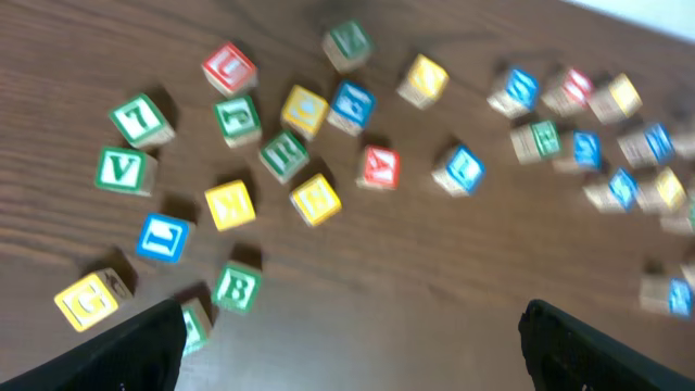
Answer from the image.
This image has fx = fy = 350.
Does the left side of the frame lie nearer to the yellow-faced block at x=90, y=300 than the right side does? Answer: Yes
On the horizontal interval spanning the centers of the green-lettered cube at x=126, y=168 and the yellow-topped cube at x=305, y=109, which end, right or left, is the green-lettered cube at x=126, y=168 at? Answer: Left
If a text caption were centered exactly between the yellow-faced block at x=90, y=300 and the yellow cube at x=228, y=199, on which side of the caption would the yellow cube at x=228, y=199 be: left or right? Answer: Right
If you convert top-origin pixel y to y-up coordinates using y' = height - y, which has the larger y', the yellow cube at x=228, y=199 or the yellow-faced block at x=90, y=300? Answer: The yellow cube
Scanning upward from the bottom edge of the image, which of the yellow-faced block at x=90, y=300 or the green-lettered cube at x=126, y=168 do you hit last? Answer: The green-lettered cube
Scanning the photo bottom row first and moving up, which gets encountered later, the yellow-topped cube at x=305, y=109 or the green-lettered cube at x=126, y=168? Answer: The yellow-topped cube
